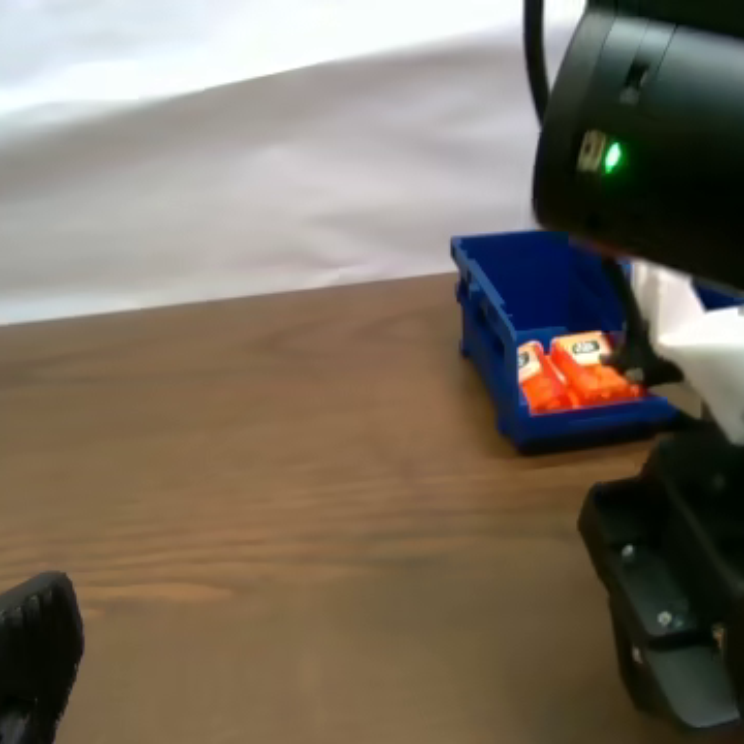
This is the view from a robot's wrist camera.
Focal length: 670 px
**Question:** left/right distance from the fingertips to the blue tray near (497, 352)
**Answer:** right by 46 millimetres

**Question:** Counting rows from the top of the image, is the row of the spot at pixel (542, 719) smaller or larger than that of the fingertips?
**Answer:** larger

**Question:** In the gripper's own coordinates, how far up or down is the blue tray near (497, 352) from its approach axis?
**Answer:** down by 95 millimetres

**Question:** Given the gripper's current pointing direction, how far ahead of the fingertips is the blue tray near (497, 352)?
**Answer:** approx. 301 millimetres

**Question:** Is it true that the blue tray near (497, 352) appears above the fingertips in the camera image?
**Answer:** yes

